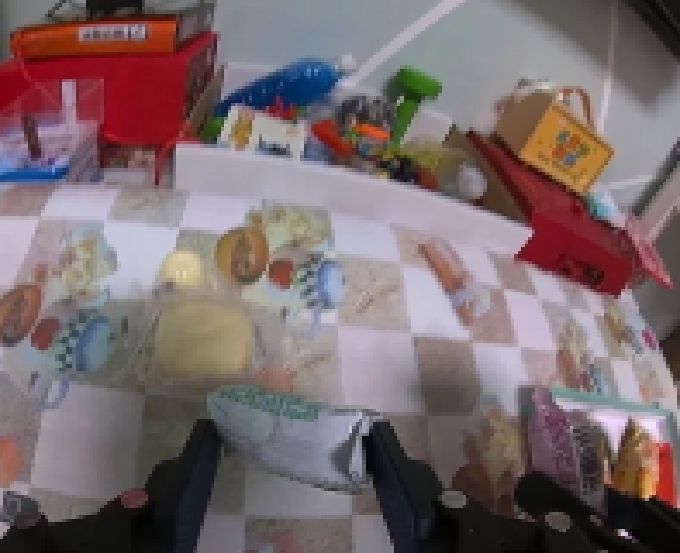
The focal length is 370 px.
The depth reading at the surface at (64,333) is 19 centimetres.
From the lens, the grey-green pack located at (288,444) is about 9 centimetres away.
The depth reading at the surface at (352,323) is 27 centimetres.
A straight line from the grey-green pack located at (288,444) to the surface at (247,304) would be 13 centimetres long.
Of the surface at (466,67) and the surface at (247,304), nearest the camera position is the surface at (247,304).
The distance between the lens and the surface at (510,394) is 28 centimetres.
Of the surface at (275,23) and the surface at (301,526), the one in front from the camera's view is the surface at (301,526).
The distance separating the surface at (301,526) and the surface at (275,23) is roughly 62 centimetres.
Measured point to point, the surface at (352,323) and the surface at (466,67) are 53 centimetres apart.
